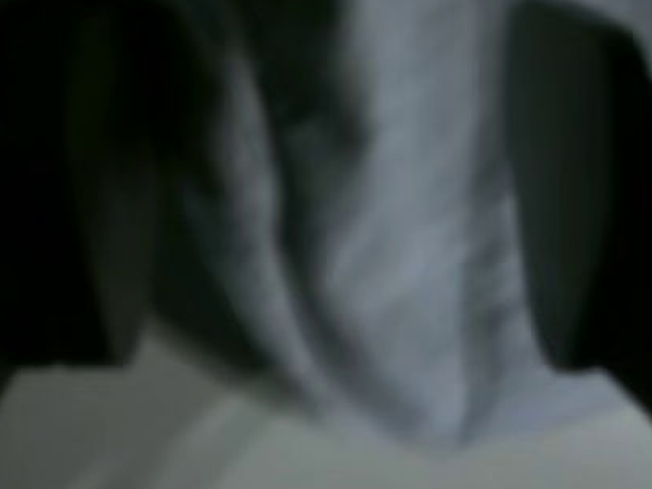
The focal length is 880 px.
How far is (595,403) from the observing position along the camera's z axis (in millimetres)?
191

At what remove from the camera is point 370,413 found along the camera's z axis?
15.5 centimetres

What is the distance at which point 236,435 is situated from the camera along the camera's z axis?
149 mm

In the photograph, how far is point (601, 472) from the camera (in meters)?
0.21

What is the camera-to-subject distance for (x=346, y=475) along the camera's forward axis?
0.552 ft

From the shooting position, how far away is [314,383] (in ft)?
0.47

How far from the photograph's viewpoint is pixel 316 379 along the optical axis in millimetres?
143

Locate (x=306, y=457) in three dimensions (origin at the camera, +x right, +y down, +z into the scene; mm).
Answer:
(-3, 37, 160)

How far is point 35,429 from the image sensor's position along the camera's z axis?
12.9cm

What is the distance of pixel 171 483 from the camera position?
5.86 inches

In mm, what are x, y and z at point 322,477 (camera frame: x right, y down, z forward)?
(-1, 41, 165)
